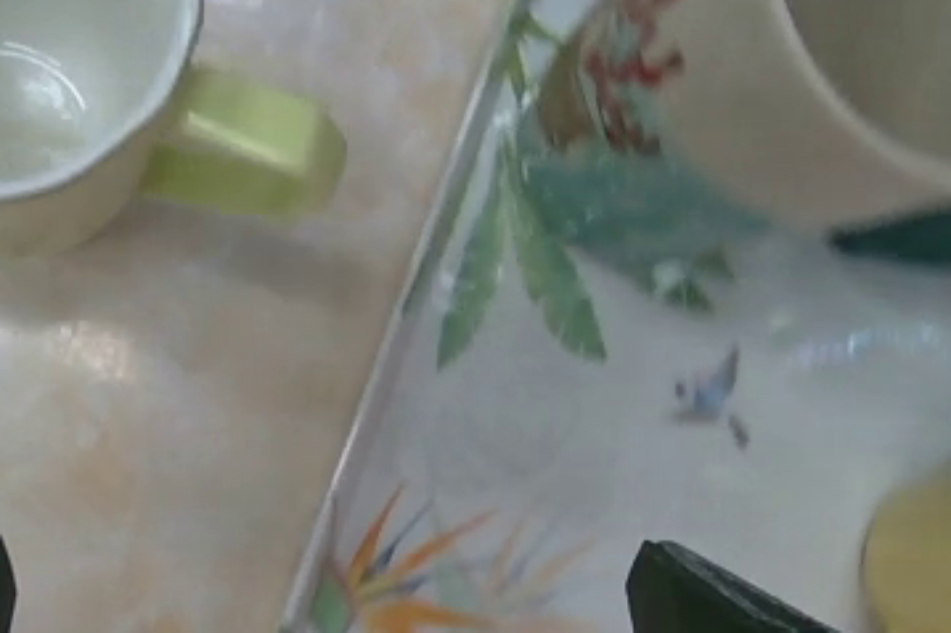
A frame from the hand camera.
Q: If the robot shifts sideways to the camera's right, does it go away from or toward the cream mug seen at <14, 109>?
A: away from
Q: A gripper sweeps horizontally across the image from the right edge to the left edge. Which does it pass first, the small handle seen at <255, 149> or the cream mug seen at <14, 109>?
A: the small handle
Q: Is there more horizontal room between the small handle seen at <255, 149> and the right edge of the photo than between it and the left edge?
A: yes
